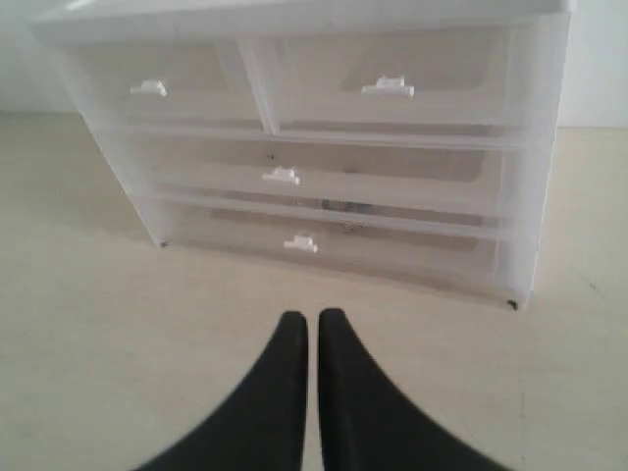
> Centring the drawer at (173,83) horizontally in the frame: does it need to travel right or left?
right
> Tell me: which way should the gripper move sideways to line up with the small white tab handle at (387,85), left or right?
right
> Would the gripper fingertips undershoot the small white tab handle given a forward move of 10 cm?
Yes.
